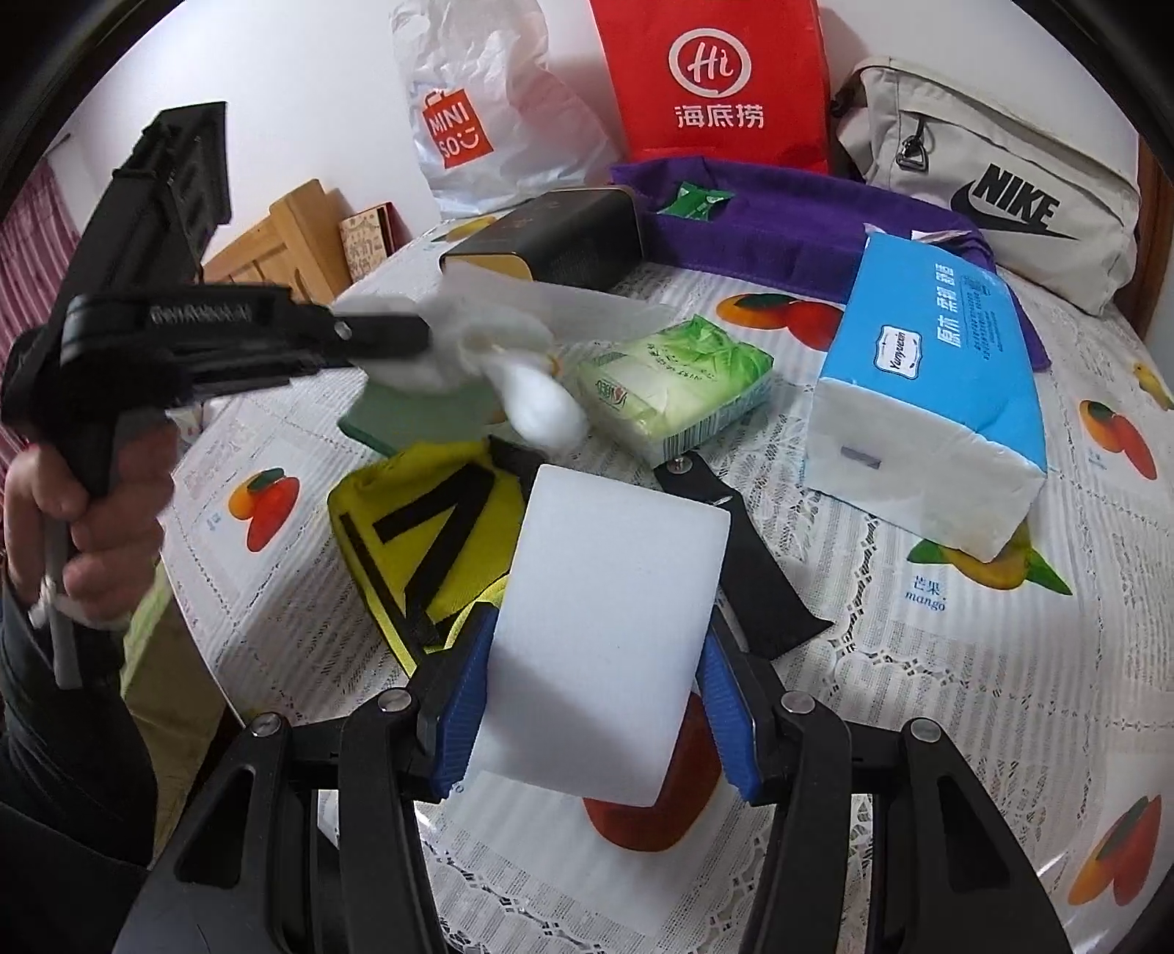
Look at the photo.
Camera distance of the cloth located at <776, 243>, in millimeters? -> 234 millimeters.
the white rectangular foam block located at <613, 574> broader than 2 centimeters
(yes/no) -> Yes.
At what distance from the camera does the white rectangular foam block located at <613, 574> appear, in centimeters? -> 10.5 centimeters.
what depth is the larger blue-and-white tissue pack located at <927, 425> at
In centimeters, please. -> 10.9 centimeters.
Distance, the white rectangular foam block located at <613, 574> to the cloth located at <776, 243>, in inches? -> 9.6 inches.
